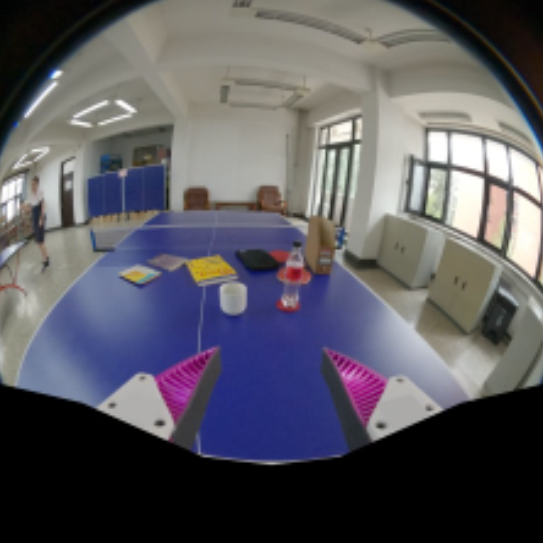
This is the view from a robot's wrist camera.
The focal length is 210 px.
d(the spot at pixel (360, 243), the spot at pixel (260, 172)) (metres): 4.20
d(the spot at pixel (231, 201), the spot at pixel (265, 223)) (metres): 4.64
d(the spot at pixel (390, 238), the spot at pixel (226, 147)) (metres): 5.13
distance camera to the spot at pixel (360, 243) (metres): 3.26
camera depth of the spot at pixel (260, 172) (metres): 6.06
the spot at pixel (231, 201) distance to camera (metres): 6.25
distance from camera to the spot at pixel (402, 174) (metres): 2.95
